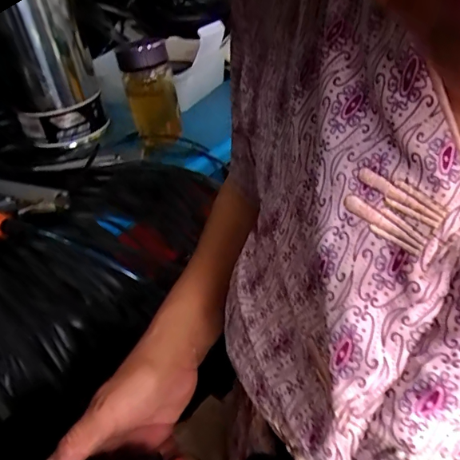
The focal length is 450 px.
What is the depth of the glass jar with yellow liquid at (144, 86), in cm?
71.5
